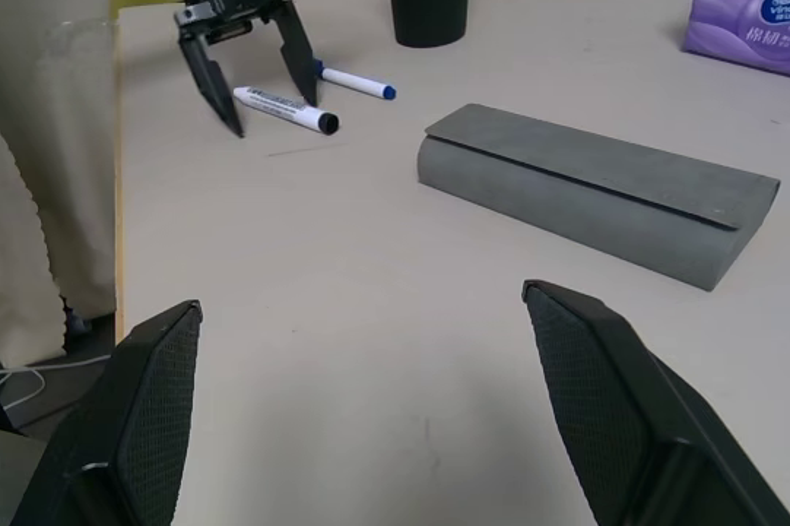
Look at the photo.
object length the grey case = 6.3 in
